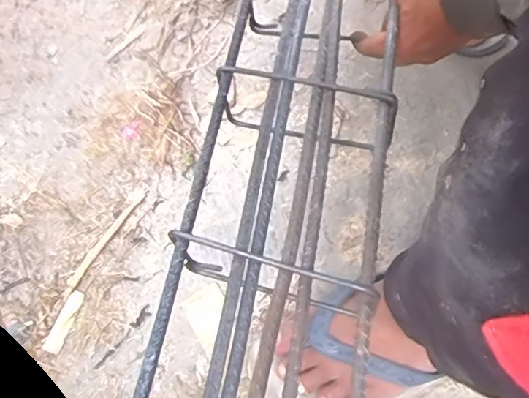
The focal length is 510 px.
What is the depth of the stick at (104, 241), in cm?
54.7
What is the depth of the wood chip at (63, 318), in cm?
50.6
